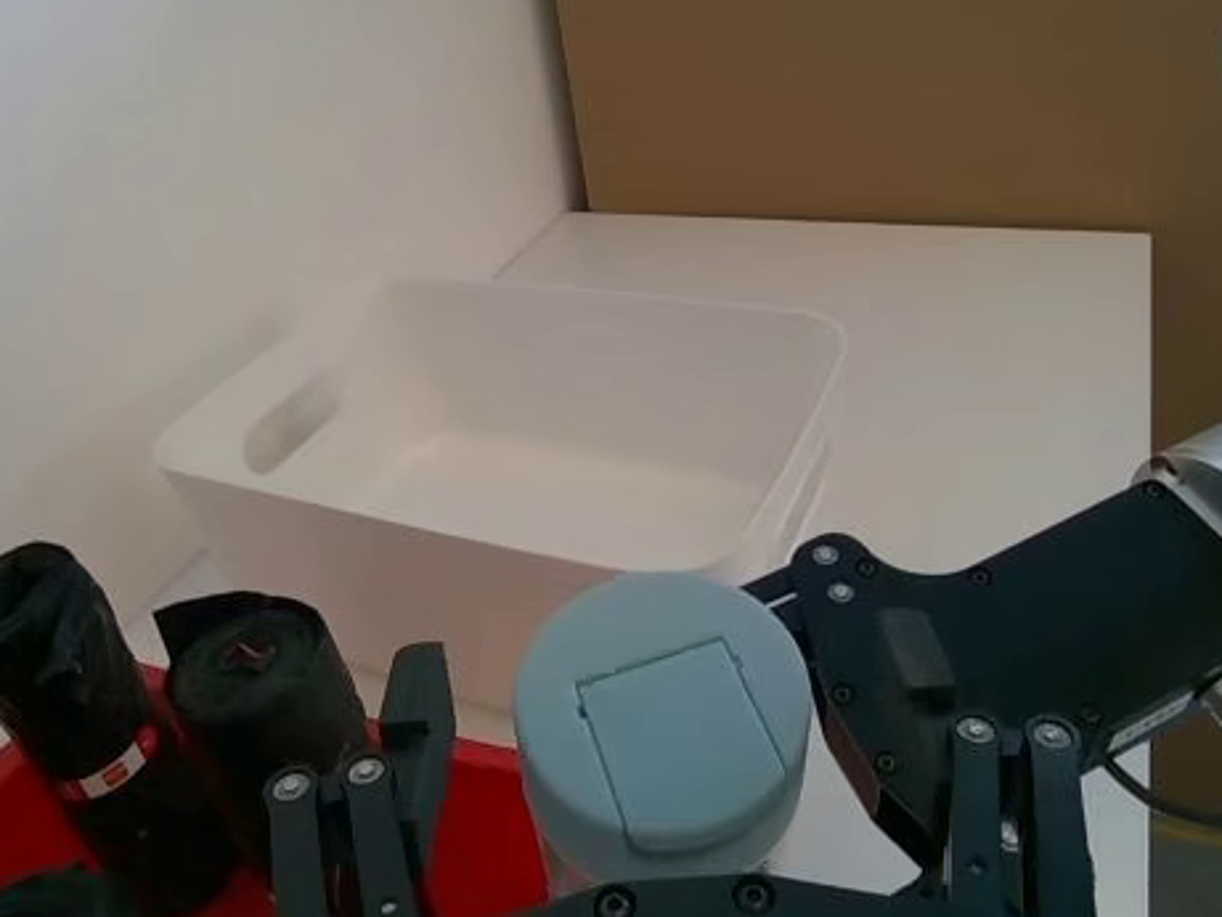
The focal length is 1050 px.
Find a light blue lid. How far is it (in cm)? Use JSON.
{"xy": [664, 685], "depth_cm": 17.3}
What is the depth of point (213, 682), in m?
0.288
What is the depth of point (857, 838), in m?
0.393
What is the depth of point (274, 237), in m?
0.638
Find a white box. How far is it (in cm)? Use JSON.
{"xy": [430, 467], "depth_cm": 63.3}
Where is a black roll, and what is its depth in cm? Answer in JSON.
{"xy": [27, 626], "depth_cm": 32.4}
